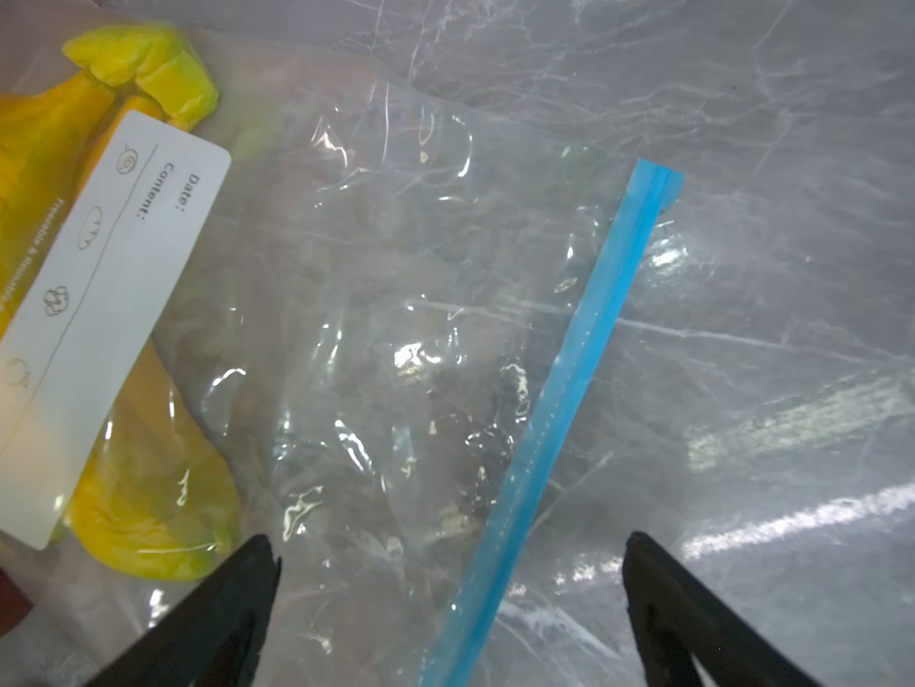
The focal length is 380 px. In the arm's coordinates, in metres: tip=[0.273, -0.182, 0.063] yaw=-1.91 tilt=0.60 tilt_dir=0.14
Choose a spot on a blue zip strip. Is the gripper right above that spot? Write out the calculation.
Blue zip strip: pixel (655, 182)
Going straight down, the gripper lands at: (492, 490)
Gap right in the picture ~ 0.056 m
Gap up in the picture ~ 0.099 m
Picture right, in the arm's axes = (cos(yaw), sin(yaw)) = (cos(-1.91), sin(-1.91)) = (-0.333, -0.943)
Picture up, in the arm's axes = (-sin(yaw), cos(yaw)) = (0.943, -0.333)
Move = gap right * picture right + gap up * picture up = 0.056 * (-0.333, -0.943) + 0.099 * (0.943, -0.333) = (0.075, -0.086) m
Target = tip + move = (0.273, -0.182) + (0.075, -0.086) = (0.348, -0.268) m
Length of the move = sqrt(0.075**2 + (-0.086)**2) = 0.114 m
Lined up (within 0.02 m)? 0.114 >= 0.02, so no
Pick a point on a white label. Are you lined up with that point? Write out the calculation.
White label: pixel (11, 454)
Going straight down, the gripper lands at: (492, 490)
Gap right in the picture ~ -0.161 m
Gap up in the picture ~ 0.014 m
Picture right, in the arm's axes = (cos(yaw), sin(yaw)) = (cos(-1.91), sin(-1.91)) = (-0.333, -0.943)
Picture up, in the arm's axes = (-sin(yaw), cos(yaw)) = (0.943, -0.333)
Move = gap right * picture right + gap up * picture up = -0.161 * (-0.333, -0.943) + 0.014 * (0.943, -0.333) = (0.067, 0.147) m
Target = tip + move = (0.273, -0.182) + (0.067, 0.147) = (0.340, -0.035) m
Length of the move = sqrt(0.067**2 + 0.147**2) = 0.162 m
Lined up (within 0.02 m)? 0.162 >= 0.02, so no
